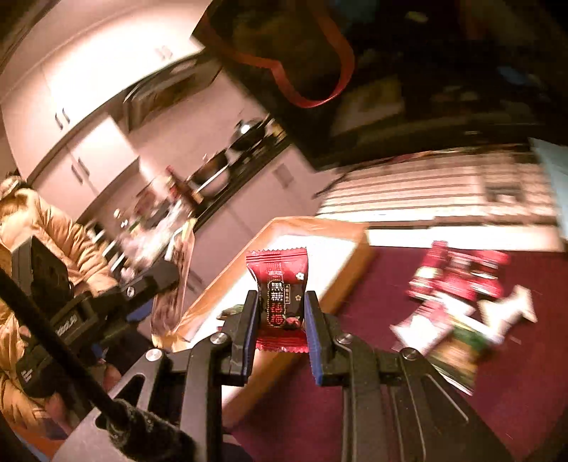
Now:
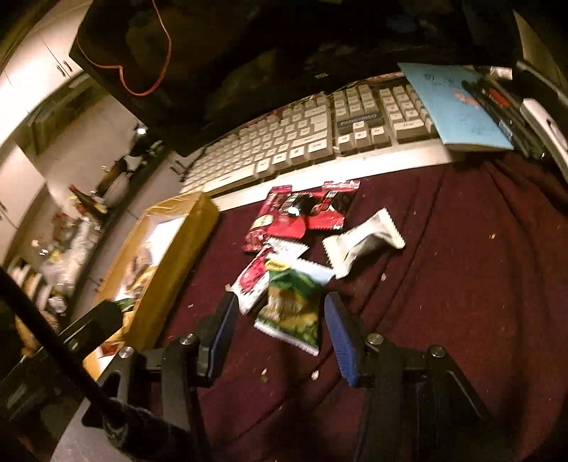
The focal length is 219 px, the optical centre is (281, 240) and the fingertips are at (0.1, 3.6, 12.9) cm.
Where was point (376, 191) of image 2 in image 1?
[517, 267]
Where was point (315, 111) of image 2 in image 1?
[464, 170]
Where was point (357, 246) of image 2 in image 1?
[511, 316]
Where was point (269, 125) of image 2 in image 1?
[419, 170]
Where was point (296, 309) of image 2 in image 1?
[467, 360]
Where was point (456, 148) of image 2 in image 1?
out of view
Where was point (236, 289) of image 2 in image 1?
[405, 331]
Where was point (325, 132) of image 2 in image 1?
[476, 197]
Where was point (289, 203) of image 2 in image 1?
[458, 264]
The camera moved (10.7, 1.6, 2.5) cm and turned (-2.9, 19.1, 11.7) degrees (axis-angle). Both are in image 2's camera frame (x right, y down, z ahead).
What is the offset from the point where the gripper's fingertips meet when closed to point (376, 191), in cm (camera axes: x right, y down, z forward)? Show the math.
Match in image 1: (517, 267)
Lens distortion: too large to triangulate
Depth by eye: about 17.3 cm
Right of the camera: about 8.3 cm
Down from the camera: about -4.2 cm
Offset = (right, down, depth) - fingertips = (8.3, -4.2, 17.3) - (0.1, 3.6, 12.9) = (8.2, -7.8, 4.4) cm
Between the fingers? no
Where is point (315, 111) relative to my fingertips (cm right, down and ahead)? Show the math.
Match in image 1: (464, 170)
Lens distortion: too large to triangulate
Depth by eye: about 25.1 cm
Right of the camera: about 4.6 cm
Down from the camera: about -17.1 cm
Offset = (right, down, depth) - fingertips = (4.6, -17.1, 25.1) - (0.1, 3.6, 12.9) = (4.5, -20.7, 12.2) cm
Between the fingers? no
